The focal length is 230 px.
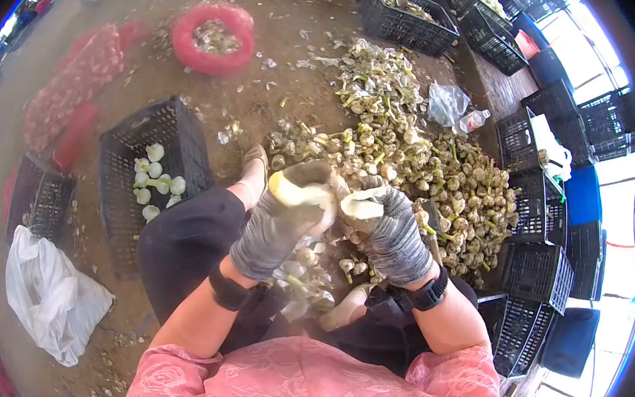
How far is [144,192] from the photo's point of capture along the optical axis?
0.549 m

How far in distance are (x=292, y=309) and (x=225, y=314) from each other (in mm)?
409

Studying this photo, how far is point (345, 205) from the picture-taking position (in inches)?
8.34

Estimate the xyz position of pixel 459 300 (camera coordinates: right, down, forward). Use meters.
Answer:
(0.180, 0.121, 0.229)

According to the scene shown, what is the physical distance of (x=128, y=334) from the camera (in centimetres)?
48.3

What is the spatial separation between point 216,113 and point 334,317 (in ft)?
2.396

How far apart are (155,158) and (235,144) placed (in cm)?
25.9

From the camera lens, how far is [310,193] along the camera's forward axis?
22.1 cm

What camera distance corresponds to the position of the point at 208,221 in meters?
0.316

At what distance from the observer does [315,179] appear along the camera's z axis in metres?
0.233

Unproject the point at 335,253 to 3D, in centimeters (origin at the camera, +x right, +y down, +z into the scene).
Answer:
(5.6, 16.4, 68.7)

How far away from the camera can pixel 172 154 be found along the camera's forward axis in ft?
2.111

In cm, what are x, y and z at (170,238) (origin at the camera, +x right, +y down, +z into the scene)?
(-19.1, 4.9, 25.5)

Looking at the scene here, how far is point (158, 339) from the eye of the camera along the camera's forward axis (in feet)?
0.684

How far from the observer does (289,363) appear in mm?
243
